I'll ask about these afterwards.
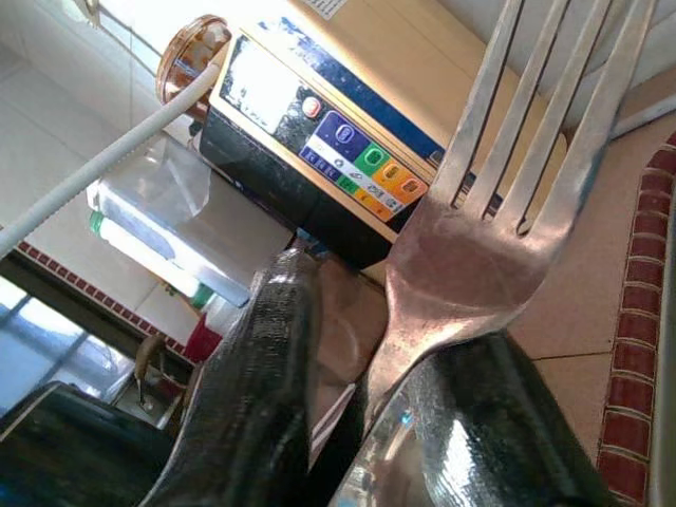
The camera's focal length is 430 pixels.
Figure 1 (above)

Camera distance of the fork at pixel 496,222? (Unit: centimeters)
8.0 cm
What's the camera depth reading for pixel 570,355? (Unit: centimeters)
24.7 cm
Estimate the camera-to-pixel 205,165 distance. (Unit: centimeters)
48.9 cm
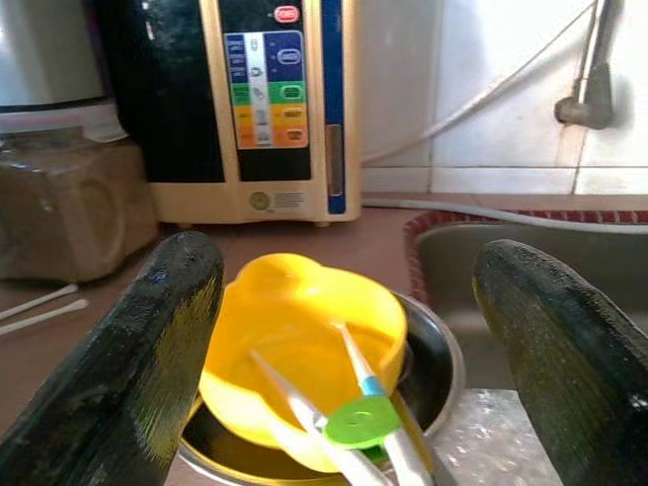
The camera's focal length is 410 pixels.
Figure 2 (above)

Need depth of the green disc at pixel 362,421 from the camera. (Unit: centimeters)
13.7 cm
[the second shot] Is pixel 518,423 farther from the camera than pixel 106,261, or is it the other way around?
pixel 106,261
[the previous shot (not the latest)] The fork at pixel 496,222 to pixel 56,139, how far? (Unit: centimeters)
98.8 cm
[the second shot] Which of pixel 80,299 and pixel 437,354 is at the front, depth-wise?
pixel 437,354
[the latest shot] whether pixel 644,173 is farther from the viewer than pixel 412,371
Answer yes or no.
yes
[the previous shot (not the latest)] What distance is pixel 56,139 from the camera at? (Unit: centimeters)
84.5 cm
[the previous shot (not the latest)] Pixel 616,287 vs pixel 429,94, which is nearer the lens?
pixel 616,287
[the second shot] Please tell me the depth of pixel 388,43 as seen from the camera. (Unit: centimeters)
49.6 cm
